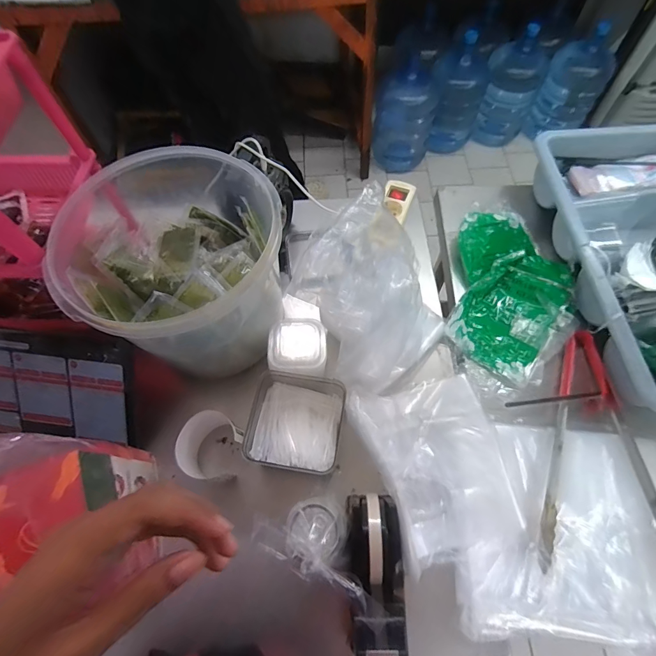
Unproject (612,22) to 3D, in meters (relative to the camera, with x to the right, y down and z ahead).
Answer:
(1.318, -1.416, 1.795)

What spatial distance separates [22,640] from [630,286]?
722 millimetres

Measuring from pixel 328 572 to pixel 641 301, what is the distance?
0.544 metres

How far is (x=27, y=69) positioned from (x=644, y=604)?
90.7 centimetres

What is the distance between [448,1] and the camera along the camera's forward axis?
1.839 meters

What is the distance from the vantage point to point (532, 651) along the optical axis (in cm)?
112.3

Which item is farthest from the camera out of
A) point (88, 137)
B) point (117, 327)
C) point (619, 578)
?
point (88, 137)

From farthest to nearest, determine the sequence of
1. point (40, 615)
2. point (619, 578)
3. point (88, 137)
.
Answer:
point (88, 137), point (619, 578), point (40, 615)

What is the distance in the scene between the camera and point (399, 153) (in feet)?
6.521

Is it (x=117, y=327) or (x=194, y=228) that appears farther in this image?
(x=194, y=228)

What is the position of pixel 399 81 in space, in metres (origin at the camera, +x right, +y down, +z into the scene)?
(0.315, -1.083, 1.700)

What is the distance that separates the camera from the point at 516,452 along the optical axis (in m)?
0.535

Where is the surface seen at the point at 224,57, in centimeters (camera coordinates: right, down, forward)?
(-33.7, -88.5, 126.5)

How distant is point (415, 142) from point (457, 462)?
1.830 m

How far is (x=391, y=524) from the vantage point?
1.398 feet

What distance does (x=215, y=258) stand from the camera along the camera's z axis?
542 mm

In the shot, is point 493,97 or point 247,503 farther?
point 493,97

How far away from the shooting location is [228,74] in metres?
1.309

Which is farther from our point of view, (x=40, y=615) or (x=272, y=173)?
(x=272, y=173)

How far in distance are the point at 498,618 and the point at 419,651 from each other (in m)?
0.097

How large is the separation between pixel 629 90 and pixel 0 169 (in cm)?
251.8

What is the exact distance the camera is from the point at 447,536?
1.580 ft

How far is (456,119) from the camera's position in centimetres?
197.3
